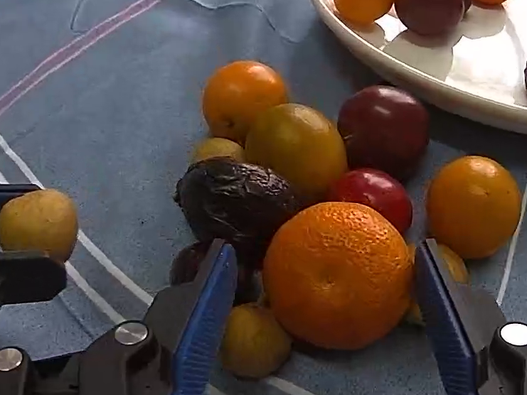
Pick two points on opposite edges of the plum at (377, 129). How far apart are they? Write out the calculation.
Real span ≈ 3.8 cm
Edge pixels: (337, 118), (428, 143)
Span in pixels = √((428 - 337)² + (143 - 118)²) = 94 px
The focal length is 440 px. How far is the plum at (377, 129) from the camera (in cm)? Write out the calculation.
Distance = focal length × real span / span in pixels = 440 × 3.8 / 94 = 17.8 cm
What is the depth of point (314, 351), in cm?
13.4
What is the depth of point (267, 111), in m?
0.17
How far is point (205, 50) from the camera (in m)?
0.25
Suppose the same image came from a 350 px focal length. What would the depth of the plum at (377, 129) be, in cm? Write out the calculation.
Distance = focal length × real span / span in pixels = 350 × 3.8 / 94 = 14.1 cm
